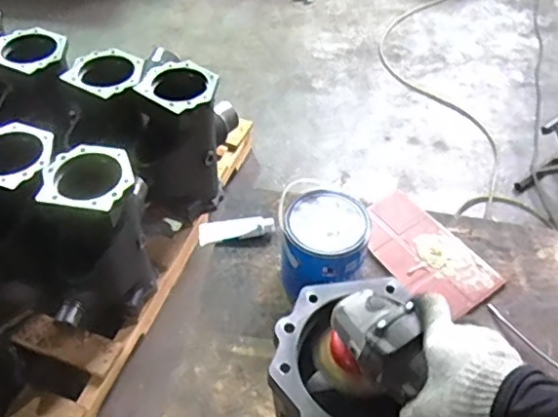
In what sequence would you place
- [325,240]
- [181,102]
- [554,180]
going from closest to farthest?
[325,240] → [181,102] → [554,180]

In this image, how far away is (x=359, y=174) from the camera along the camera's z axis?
2.049 meters

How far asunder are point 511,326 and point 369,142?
1.217 metres

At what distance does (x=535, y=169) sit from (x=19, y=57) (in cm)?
164.2

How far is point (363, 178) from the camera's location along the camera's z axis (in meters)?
2.033

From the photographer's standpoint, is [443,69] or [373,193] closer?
[373,193]

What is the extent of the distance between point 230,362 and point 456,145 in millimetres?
1469

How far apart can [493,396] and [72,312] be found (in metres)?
1.004

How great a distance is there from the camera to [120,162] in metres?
1.278

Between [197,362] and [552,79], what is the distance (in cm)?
211.7

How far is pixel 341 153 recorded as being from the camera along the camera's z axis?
6.984 feet

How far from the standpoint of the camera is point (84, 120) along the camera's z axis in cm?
151.7

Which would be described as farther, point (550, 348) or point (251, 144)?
point (251, 144)

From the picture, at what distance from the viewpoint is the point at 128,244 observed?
1.299 m

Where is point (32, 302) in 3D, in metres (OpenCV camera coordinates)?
(-0.611, 0.234, 1.459)

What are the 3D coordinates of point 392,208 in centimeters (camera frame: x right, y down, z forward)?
(23.6, -0.1, 122.0)

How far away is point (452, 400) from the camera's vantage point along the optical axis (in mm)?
427

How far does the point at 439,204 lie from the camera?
1.964 m

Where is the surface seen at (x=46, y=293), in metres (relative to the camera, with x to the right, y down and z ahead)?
(-0.570, 0.209, 1.441)

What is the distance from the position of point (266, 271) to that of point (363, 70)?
1565 millimetres

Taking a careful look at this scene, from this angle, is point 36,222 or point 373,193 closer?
point 36,222

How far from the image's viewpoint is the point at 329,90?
2.385 metres

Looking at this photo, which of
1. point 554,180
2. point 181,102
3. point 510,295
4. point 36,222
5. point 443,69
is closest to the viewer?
point 510,295
